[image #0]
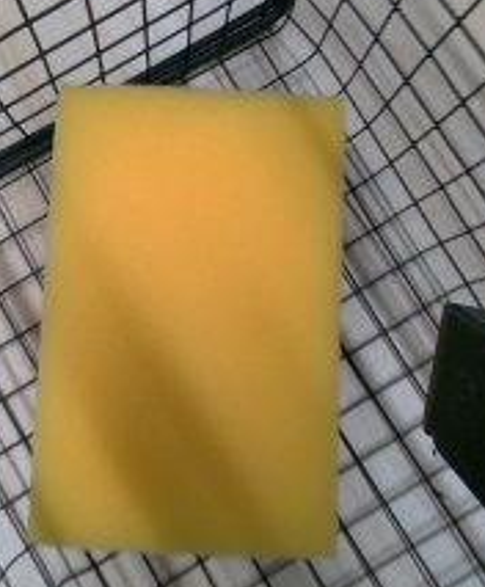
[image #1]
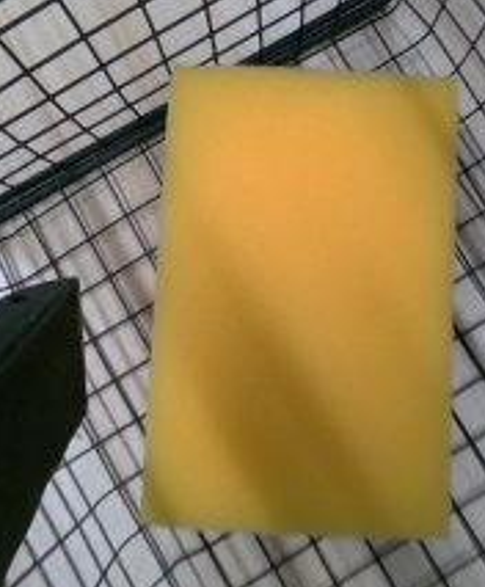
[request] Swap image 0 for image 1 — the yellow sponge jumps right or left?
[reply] right
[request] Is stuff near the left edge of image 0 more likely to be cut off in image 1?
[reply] no
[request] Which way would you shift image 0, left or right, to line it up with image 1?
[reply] right
